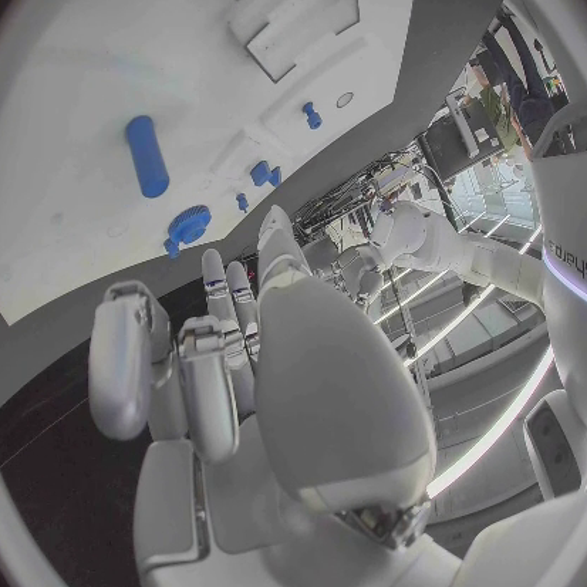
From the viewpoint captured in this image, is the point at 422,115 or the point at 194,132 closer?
the point at 194,132

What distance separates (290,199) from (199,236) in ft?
0.960

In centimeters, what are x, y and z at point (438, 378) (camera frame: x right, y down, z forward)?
(246.2, 116.7, 258.2)

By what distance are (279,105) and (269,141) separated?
4.5 centimetres

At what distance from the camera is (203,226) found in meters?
0.246

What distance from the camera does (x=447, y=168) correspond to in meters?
0.971

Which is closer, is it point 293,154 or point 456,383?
point 293,154

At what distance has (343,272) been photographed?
0.382 meters

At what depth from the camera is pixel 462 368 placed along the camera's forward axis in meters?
2.482

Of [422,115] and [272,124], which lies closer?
[272,124]

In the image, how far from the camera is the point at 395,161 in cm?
53.1

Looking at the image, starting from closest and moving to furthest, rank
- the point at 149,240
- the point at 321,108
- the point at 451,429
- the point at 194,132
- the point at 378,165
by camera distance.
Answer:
the point at 194,132 → the point at 321,108 → the point at 149,240 → the point at 378,165 → the point at 451,429

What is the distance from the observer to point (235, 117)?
0.131 meters

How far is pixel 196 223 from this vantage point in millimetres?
231

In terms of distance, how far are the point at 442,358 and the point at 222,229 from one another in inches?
152.65

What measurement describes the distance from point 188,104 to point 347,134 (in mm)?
279

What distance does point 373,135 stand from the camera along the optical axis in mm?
341

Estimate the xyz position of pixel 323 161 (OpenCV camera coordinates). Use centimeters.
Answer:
(5.9, -21.6, 35.3)

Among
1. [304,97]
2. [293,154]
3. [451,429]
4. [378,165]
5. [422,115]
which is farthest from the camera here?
[451,429]

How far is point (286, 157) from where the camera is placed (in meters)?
0.241

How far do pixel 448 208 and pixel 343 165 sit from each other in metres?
0.424

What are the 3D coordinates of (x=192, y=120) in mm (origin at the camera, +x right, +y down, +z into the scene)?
(-75, -102, 109)

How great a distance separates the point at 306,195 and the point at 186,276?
1.278ft
